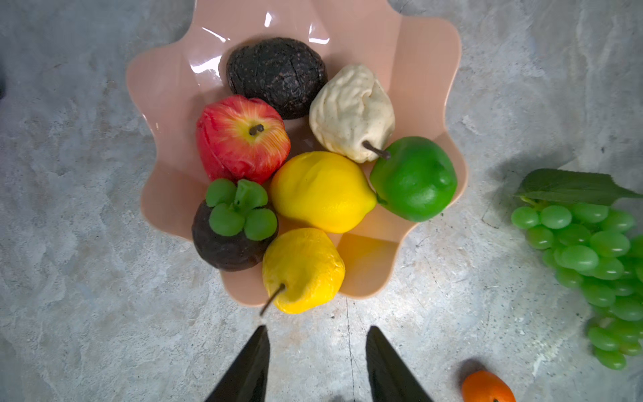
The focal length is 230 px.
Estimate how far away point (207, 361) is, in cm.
24.4
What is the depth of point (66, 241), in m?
0.244
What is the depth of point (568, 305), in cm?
22.7
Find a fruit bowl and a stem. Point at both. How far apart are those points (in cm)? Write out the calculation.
Fruit bowl: pixel (356, 31), depth ≈ 19.0 cm
Stem: pixel (382, 154), depth ≈ 12.9 cm
Gap across the image ≈ 11.0 cm
Depth gap = 19.0 - 12.9 = 6.1 cm
Total distance = √(gap across the image² + depth gap²) = √(11.0² + 6.1²) = 12.6 cm
